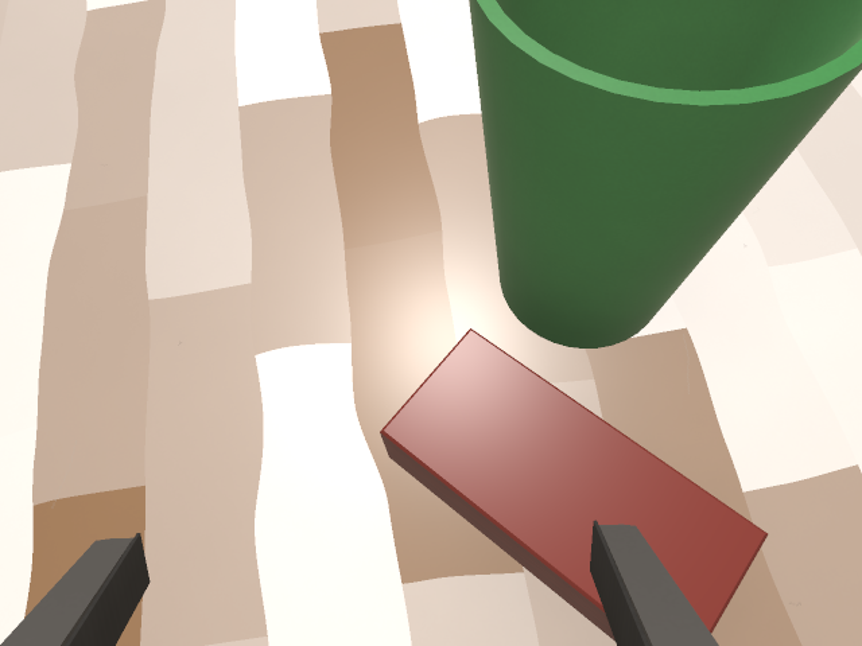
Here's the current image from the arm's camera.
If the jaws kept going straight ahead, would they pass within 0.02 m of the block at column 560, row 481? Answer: No
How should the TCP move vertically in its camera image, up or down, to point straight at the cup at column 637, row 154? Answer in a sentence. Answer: Move the hand up.
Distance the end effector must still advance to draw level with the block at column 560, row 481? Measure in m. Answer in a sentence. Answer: That'd be 0.044 m.
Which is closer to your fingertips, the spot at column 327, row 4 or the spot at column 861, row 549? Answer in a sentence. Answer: The spot at column 861, row 549 — that one's closer.
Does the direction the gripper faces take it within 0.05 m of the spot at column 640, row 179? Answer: No
